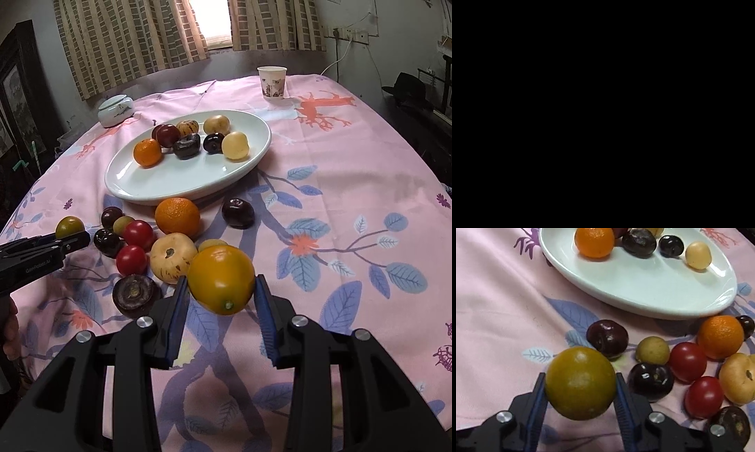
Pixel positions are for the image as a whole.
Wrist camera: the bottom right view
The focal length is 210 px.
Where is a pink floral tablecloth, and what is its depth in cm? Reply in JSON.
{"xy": [460, 298], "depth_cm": 19.4}
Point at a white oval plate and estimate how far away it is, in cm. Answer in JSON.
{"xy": [648, 292], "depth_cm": 21.0}
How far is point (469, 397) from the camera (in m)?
0.131
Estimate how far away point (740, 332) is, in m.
0.146
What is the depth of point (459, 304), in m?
0.189
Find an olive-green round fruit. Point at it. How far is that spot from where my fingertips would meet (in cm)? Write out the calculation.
Where the fingertips would meet: at (579, 379), depth ≈ 13.1 cm
Olive-green round fruit: at (580, 383), depth ≈ 9.4 cm
Ahead = object depth - fingertip depth = 9.4 - 13.1 = -3.7 cm
Right of the fingertips ≈ 0.1 cm
Down from the fingertips ≈ -0.8 cm
Straight-line distance = sqrt(ahead^2 + right^2 + down^2) = sqrt((-3.7)^2 + 0.1^2 + (-0.8)^2) = 3.8 cm
